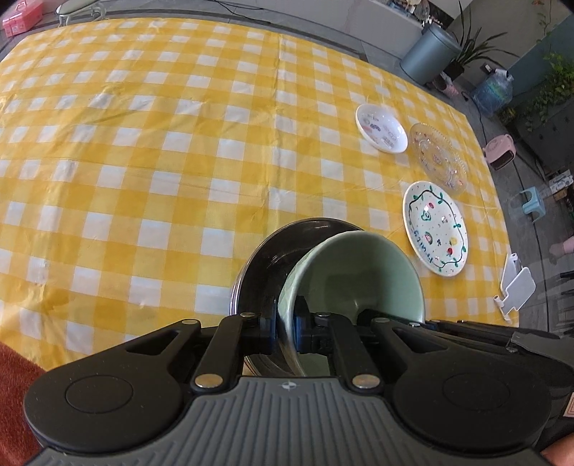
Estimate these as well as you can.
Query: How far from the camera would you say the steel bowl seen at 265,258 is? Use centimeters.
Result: 16.0 centimeters
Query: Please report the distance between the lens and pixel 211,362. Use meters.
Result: 0.067 meters
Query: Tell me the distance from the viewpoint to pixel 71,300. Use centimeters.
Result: 18.3 centimeters
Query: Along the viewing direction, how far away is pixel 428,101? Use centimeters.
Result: 49.3 centimeters
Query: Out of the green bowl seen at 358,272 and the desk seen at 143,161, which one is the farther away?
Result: The desk
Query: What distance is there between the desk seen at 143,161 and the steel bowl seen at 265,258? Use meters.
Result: 0.191 meters
